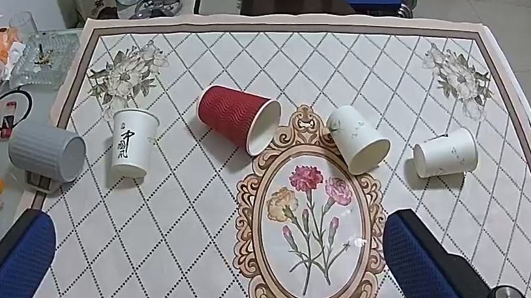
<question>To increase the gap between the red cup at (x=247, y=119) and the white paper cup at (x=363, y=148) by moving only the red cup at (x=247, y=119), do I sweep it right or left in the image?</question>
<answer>left</answer>
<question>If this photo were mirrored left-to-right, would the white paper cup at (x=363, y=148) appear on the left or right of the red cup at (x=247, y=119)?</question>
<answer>left</answer>
